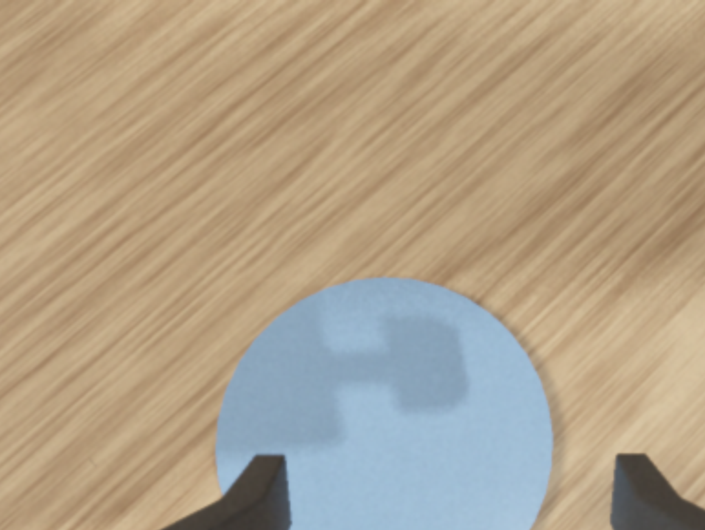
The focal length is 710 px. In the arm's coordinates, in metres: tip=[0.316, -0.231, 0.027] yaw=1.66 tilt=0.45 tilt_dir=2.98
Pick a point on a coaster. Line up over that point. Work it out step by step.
Coaster: pixel (391, 443)
Going straight down, the gripper lands at: (423, 468)
Gap right in the picture ≈ -0.009 m
Gap up in the picture ≈ 0.007 m
Picture right, in the arm's axes = (cos(yaw), sin(yaw)) = (cos(1.66), sin(1.66)) = (-0.089, 0.996)
Picture up, in the arm's axes = (-sin(yaw), cos(yaw)) = (-0.996, -0.089)
Move = gap right × picture right + gap up × picture up = -0.009 × (-0.089, 0.996) + 0.007 × (-0.996, -0.089) = (-0.006, -0.010) m
Target = tip + move = (0.316, -0.231) + (-0.006, -0.010) = (0.310, -0.241) m
Length of the move = √((-0.006)² + (-0.010)²) = 0.012 m
Lined up before the move (within 0.02 m)? 0.012 < 0.02, so yes
